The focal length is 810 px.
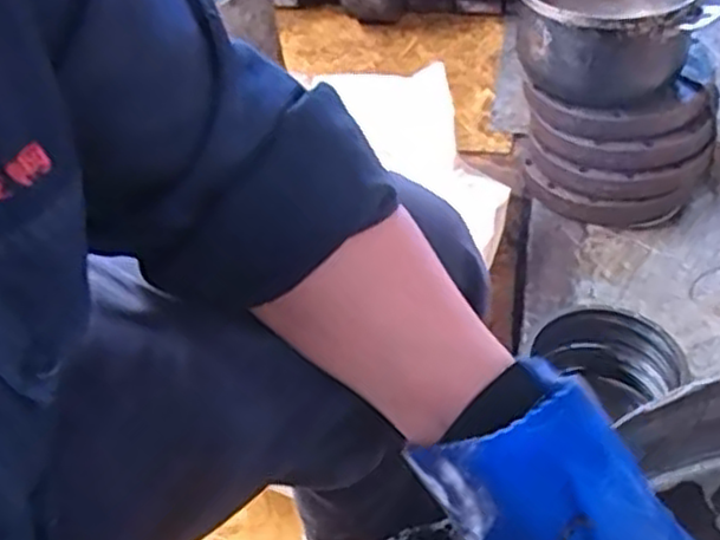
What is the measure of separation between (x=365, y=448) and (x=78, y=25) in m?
0.248

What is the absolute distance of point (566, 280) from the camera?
0.949 meters

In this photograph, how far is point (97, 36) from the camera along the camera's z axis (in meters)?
0.286

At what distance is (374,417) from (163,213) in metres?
0.145

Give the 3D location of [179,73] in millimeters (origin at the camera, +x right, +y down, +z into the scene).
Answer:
(-66, -72, 325)

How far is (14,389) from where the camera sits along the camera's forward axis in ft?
1.023

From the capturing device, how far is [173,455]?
428 millimetres

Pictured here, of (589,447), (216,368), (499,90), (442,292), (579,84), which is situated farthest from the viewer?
(499,90)

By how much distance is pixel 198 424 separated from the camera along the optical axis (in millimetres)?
428

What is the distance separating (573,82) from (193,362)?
650 mm

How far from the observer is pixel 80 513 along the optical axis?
1.384 ft

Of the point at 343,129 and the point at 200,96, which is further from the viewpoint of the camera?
the point at 343,129

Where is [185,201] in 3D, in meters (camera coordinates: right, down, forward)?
(-0.071, -0.027, 0.352)

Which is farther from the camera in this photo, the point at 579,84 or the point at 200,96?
the point at 579,84

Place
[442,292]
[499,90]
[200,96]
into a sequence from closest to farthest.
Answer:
1. [200,96]
2. [442,292]
3. [499,90]

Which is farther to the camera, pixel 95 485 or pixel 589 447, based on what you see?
pixel 95 485

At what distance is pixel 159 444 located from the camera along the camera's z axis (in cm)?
42.9

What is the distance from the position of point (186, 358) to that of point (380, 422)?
105 millimetres

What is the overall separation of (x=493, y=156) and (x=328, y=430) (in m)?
0.797

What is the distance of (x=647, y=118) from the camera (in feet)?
2.996

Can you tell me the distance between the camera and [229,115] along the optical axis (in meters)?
0.351

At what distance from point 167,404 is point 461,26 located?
43.55 inches

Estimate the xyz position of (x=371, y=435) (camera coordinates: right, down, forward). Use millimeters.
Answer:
(6, 88, 424)
